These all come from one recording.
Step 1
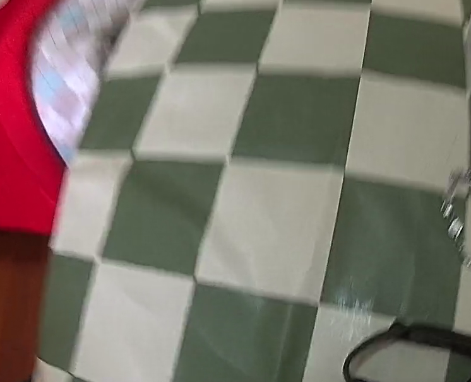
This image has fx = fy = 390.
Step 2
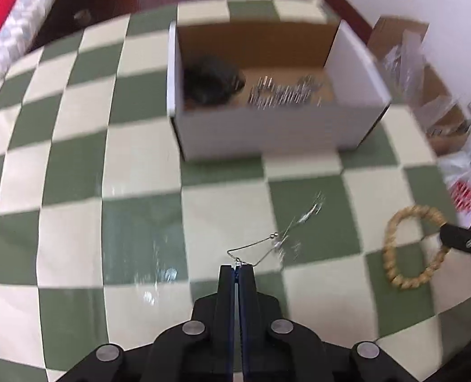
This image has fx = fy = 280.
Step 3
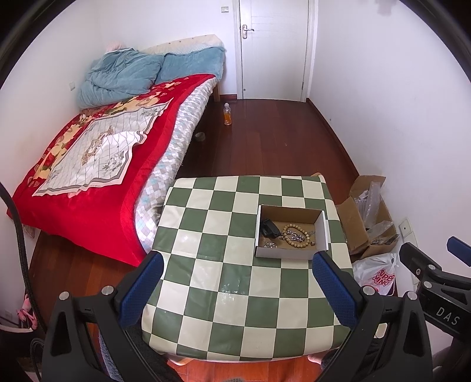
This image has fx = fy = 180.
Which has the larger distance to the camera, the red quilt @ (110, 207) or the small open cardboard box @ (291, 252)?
the red quilt
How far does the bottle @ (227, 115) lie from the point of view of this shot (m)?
1.612 m
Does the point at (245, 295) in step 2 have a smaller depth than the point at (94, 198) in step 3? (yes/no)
yes
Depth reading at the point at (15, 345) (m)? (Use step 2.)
0.171 m
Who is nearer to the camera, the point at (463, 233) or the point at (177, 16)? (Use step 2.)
the point at (463, 233)
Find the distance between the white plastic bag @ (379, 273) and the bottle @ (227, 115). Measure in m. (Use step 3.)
1.721 m
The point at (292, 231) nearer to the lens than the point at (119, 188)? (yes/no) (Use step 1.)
yes
